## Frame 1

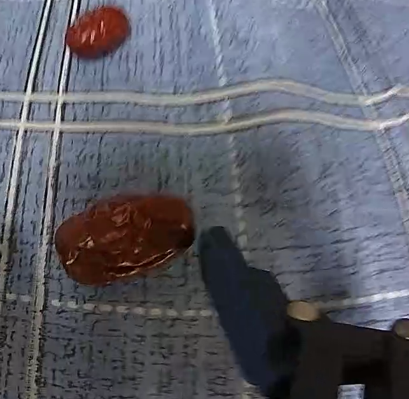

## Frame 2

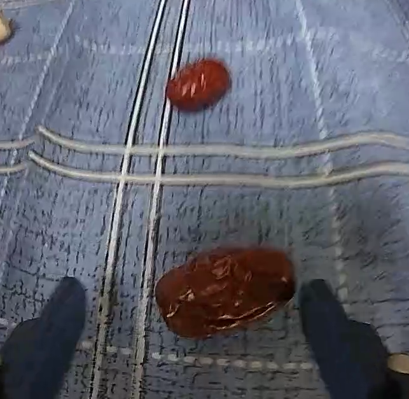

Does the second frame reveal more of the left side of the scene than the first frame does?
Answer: Yes.
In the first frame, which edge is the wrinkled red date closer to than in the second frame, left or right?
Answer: Left.
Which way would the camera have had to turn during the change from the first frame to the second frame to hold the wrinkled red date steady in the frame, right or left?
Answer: Right.
